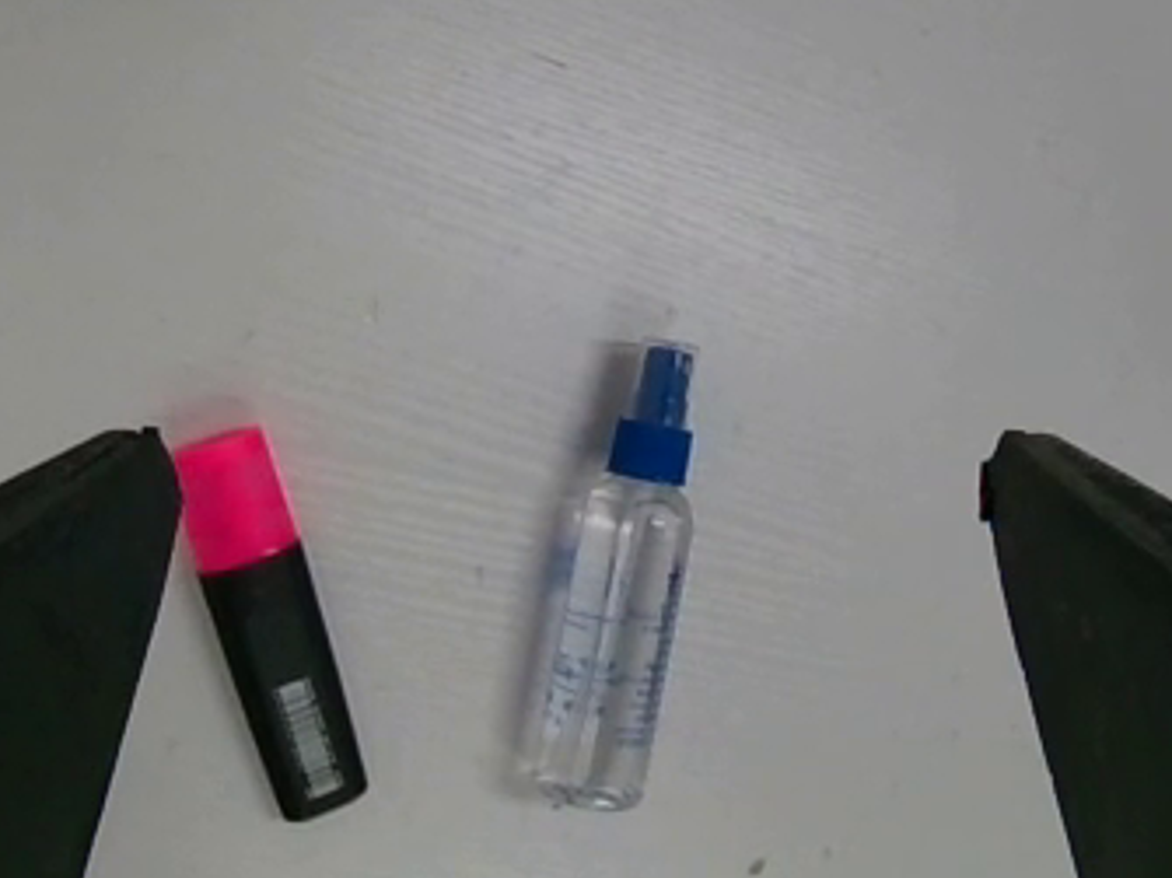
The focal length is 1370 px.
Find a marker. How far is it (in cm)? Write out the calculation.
Pixel: (246, 543)
Edge pixels: (213, 437), (325, 809)
Apparent size = sqrt((325 - 213)^2 + (809 - 437)^2) = 388 px
Actual size: about 10.4 cm
Depth = focal length * actual size / apparent size = 1370 * 10.4 / 388 = 36.7 cm
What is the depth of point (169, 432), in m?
0.360
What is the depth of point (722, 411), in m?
0.418
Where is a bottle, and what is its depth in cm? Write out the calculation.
Pixel: (627, 533)
Edge pixels: (579, 806), (656, 343)
Apparent size = sqrt((656 - 579)^2 + (806 - 343)^2) = 469 px
Actual size: about 13.1 cm
Depth = focal length * actual size / apparent size = 1370 * 13.1 / 469 = 38.3 cm
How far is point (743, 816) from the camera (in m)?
0.422
